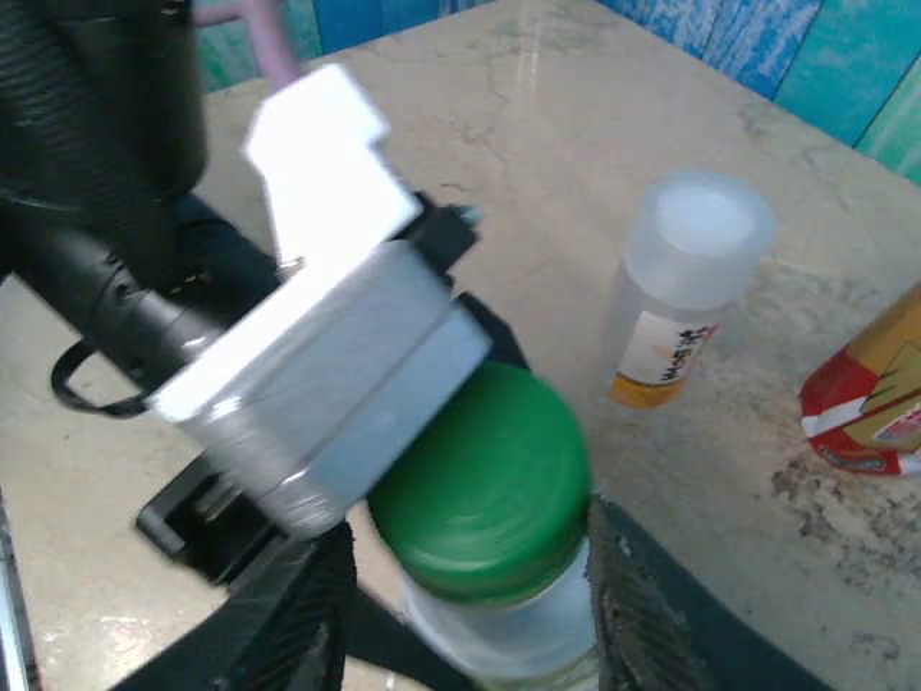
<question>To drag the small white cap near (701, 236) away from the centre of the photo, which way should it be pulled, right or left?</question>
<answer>right</answer>
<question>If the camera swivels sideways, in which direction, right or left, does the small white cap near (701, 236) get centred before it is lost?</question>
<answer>right</answer>
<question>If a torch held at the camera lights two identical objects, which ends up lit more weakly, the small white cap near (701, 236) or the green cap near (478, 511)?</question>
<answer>the small white cap</answer>
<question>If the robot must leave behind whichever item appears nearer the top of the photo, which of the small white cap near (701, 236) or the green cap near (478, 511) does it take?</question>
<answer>the green cap</answer>
